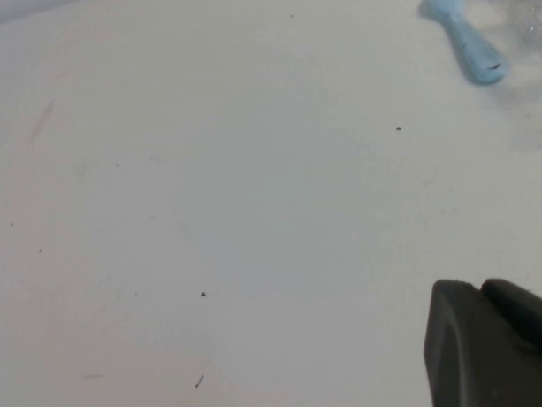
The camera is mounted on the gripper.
Find out if the spot at pixel 216,4 is farther than 40cm from the camera
Reply YES or NO.
YES.
If I drew a straight line from the spot at pixel 486,352 to the fork located at 464,45, how long would it be? Round it.
39cm.
How far is the fork located at 464,45 from where the picture was taken? Round it.
42cm.
Find which of the spot at pixel 486,352 and the spot at pixel 67,135 lies farther from the camera.
The spot at pixel 67,135.
Out of the spot at pixel 13,351 and the spot at pixel 172,396, which is closer in?
The spot at pixel 172,396.
